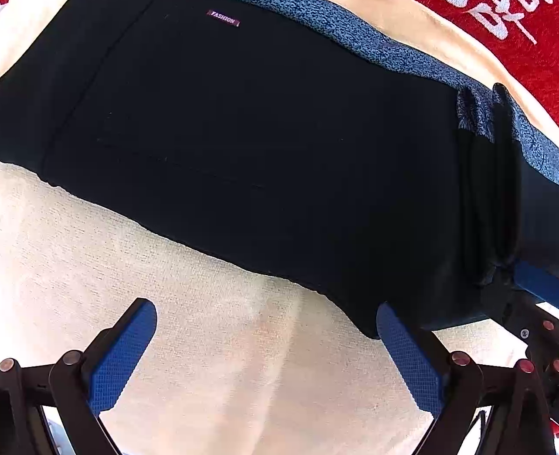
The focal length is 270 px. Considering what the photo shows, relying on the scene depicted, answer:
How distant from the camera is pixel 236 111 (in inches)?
6.17

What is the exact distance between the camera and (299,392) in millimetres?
175

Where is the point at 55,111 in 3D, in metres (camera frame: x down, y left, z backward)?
(-0.082, 0.158, -0.128)

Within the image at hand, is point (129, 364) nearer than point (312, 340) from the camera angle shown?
Yes

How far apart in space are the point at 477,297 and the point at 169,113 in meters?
0.253

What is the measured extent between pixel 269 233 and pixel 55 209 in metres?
0.155

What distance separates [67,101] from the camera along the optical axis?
0.429 ft

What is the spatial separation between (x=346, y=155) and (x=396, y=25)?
16.4cm

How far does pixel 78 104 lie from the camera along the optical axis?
134mm

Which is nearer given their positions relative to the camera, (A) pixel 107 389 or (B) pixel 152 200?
(A) pixel 107 389

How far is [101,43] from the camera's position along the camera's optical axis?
136mm

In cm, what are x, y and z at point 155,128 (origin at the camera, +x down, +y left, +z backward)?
(-6.2, 7.7, -14.6)

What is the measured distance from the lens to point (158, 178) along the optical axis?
0.147 meters

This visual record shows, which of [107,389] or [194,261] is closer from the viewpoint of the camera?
[107,389]

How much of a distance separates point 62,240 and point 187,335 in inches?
4.47

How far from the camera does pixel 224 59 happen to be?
0.512 ft

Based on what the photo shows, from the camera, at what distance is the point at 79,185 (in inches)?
5.53

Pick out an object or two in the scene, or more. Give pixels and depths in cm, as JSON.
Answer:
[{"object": "cream towel", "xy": [175, 318], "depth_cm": 16.1}, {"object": "blue patterned waistband", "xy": [332, 29], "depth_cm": 17.4}]
